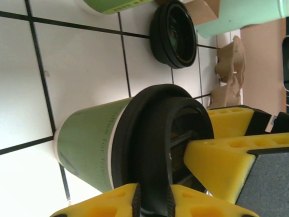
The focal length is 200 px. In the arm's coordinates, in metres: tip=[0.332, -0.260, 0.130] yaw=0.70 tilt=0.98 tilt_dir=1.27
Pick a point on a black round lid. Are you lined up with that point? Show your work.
Black round lid: pixel (149, 145)
Going straight down, the gripper lands at: (151, 192)
Offset right in the image ≈ -0.002 m
Offset up in the image ≈ 0.023 m
Image right, in the arm's axes = (cos(yaw), sin(yaw)) = (cos(0.70), sin(0.70)) = (0.765, 0.644)
Image up, in the arm's axes = (-sin(yaw), cos(yaw)) = (-0.644, 0.765)
Move = offset right × image right + offset up × image up = -0.002 × (0.765, 0.644) + 0.023 × (-0.644, 0.765) = (-0.016, 0.016) m
New position = tip + move = (0.332, -0.260) + (-0.016, 0.016) = (0.316, -0.244) m
Length of the move = √((-0.016)² + 0.016²) = 0.023 m
Lined up (within 0.02 m)? 0.023 ≥ 0.02, so no
